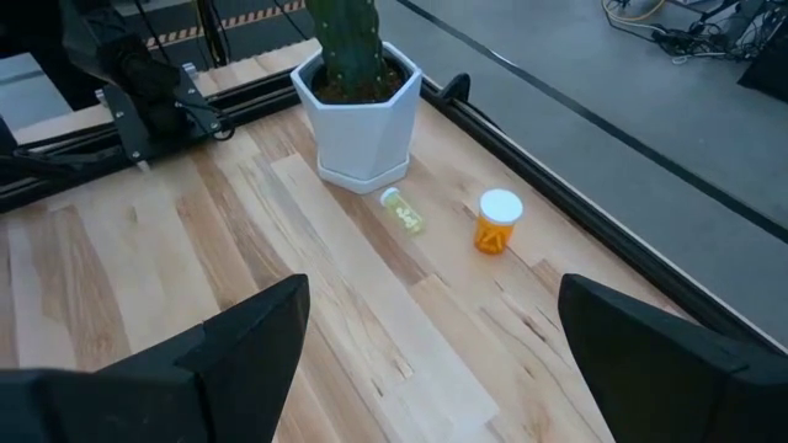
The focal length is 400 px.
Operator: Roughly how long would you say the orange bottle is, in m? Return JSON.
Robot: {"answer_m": 0.074}
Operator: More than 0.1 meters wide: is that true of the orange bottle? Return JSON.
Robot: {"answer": false}
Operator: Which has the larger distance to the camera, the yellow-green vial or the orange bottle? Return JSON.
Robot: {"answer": "yellow-green vial"}
